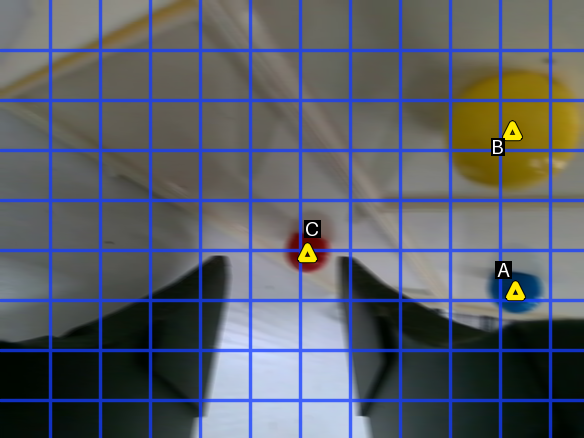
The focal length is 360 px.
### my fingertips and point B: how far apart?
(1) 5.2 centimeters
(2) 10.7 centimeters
2

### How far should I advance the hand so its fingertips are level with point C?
0.6 centimeters

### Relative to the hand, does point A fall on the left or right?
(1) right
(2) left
1

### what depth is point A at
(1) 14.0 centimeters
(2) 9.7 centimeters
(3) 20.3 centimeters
1

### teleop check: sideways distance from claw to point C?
1.2 centimeters right

